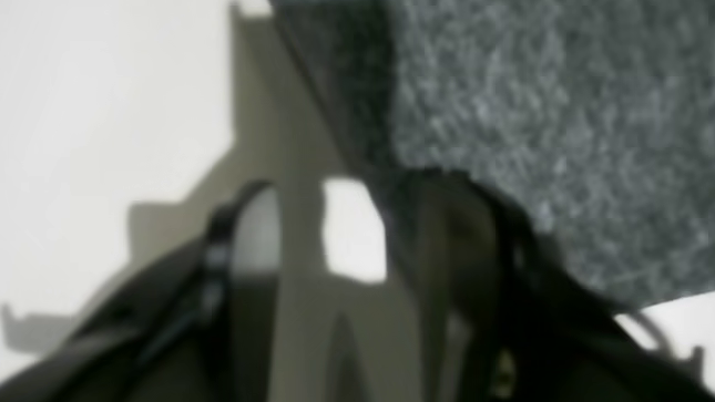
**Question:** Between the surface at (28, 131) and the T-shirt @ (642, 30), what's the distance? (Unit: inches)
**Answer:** roughly 6.2 in

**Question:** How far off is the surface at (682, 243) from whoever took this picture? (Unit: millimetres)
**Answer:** roughly 132 mm

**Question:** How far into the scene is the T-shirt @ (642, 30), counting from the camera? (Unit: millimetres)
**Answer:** roughly 129 mm

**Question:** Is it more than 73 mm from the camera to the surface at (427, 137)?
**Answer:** yes

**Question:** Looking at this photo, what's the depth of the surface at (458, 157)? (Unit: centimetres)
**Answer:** roughly 13.8 cm

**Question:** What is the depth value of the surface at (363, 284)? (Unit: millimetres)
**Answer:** roughly 153 mm

